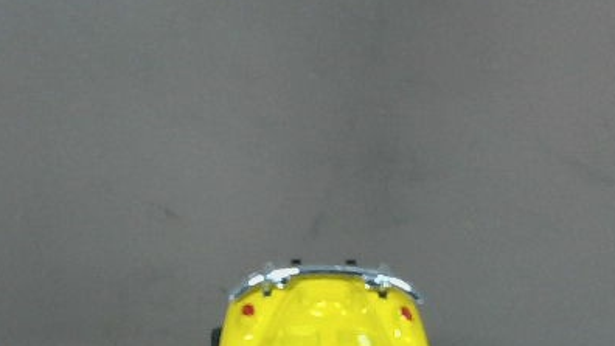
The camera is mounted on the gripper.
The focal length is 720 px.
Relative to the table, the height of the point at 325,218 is 0.0 centimetres.
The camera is 23.2 centimetres above the table.
